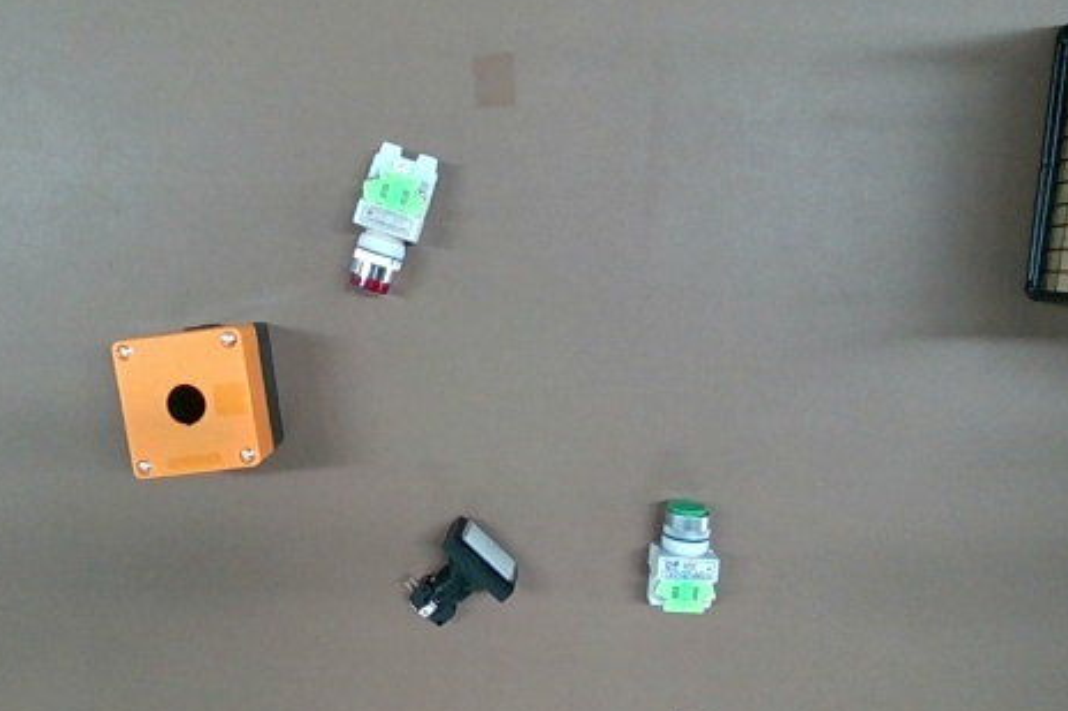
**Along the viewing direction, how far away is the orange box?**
0.497 m

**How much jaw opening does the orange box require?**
0.084 m

